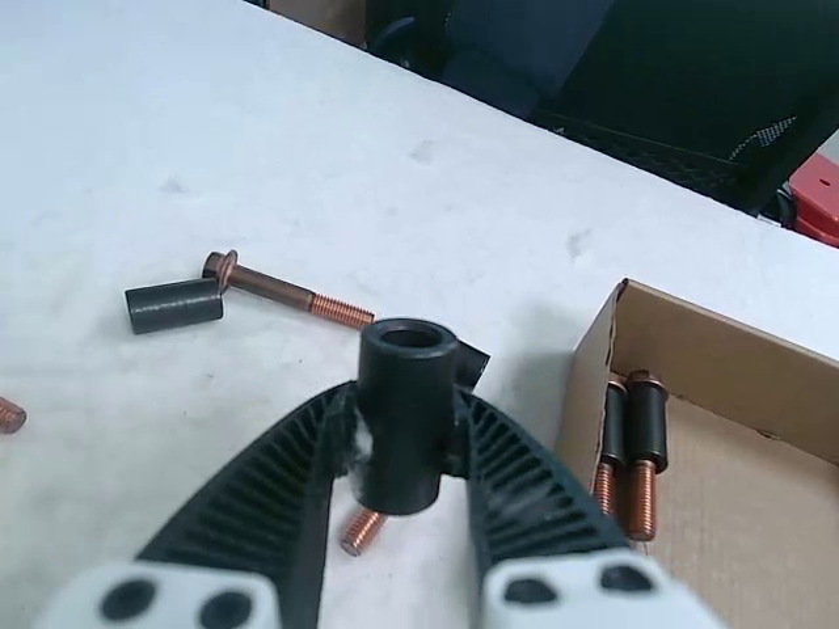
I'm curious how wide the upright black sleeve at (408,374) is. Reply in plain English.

Probably around 0.020 m.

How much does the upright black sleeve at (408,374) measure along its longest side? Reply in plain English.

close to 0.044 m

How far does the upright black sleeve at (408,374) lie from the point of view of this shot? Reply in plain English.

Looks like 0.119 m.

